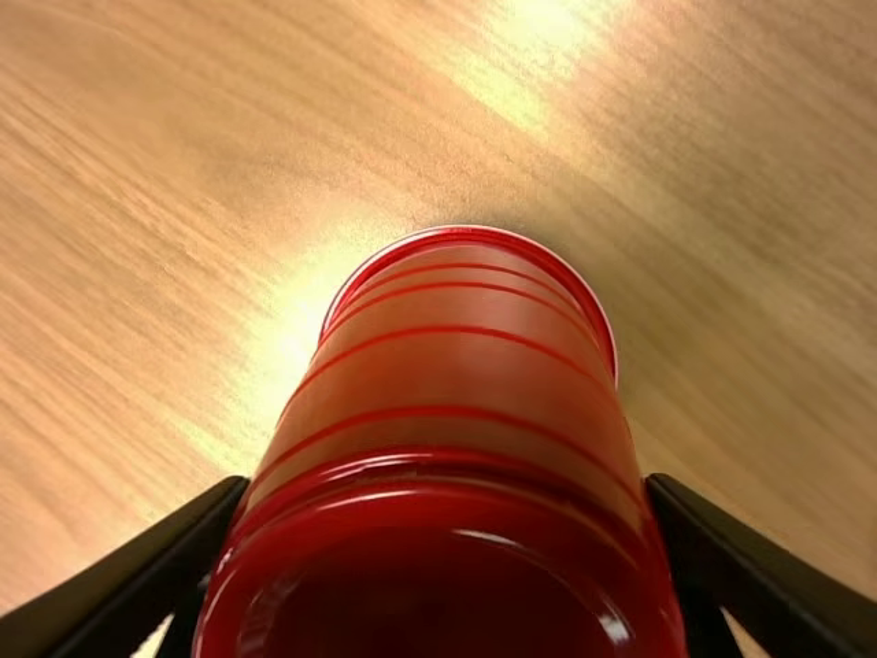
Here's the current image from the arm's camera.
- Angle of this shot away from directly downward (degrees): 11
